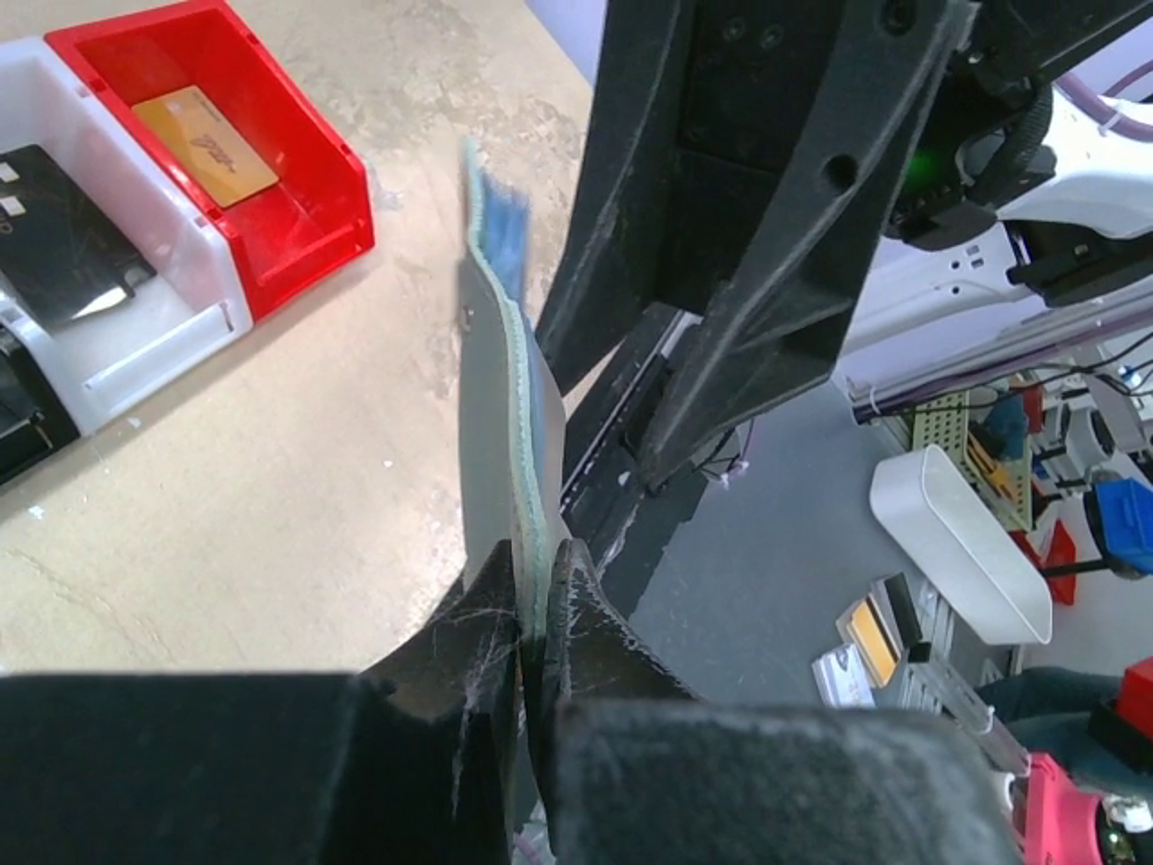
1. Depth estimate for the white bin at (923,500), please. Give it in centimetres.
86.1 cm.
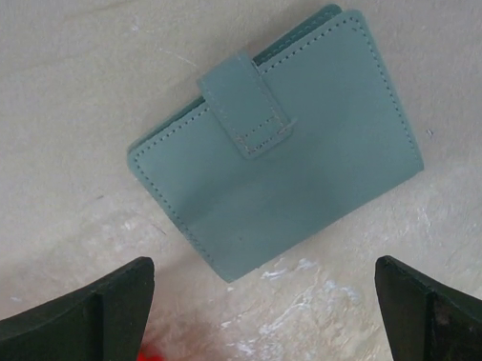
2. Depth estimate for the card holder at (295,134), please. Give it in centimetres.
14.7 cm.
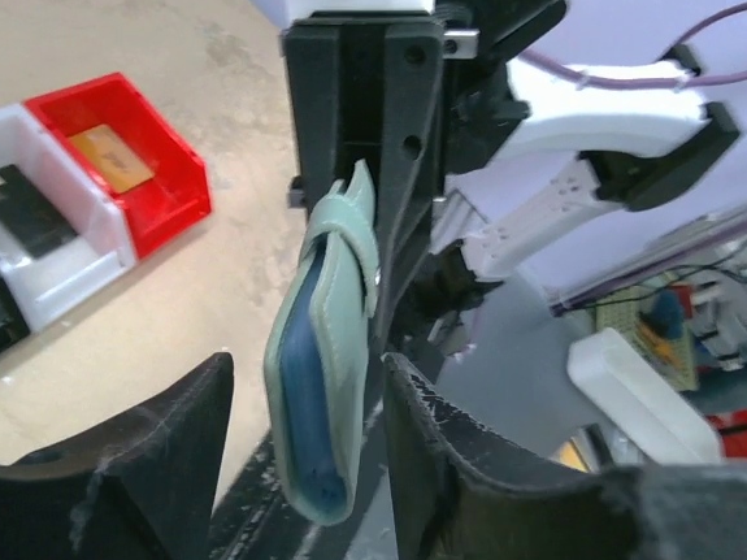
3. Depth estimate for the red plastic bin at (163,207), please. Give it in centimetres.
60.7 cm.
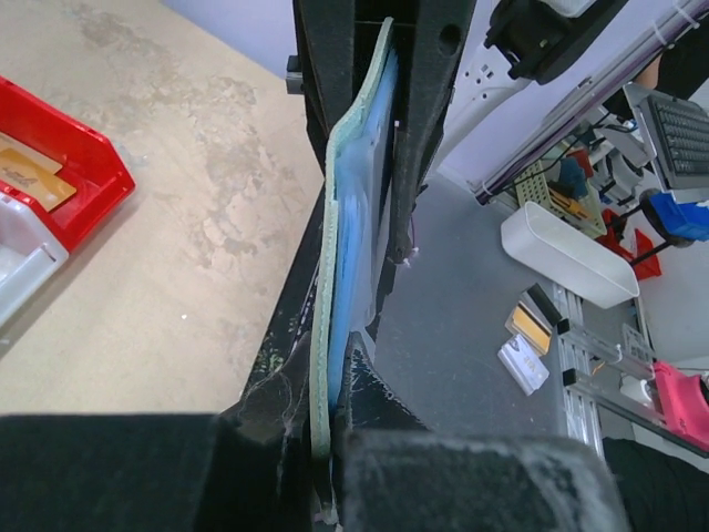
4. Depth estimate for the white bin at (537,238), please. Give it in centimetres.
84.5 cm.
